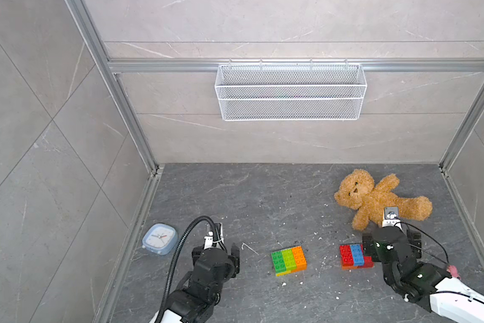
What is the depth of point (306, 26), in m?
0.859
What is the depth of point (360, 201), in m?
1.029
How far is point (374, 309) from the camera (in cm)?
87.3
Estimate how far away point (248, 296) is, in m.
0.898
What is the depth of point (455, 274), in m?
0.917
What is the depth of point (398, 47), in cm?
90.7
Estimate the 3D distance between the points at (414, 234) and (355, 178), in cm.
34.2
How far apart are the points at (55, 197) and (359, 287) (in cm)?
84.1
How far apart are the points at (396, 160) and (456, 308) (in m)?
0.817
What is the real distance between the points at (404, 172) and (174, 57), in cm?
91.8
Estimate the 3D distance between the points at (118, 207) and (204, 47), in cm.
58.6
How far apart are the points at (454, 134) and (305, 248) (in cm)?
71.7
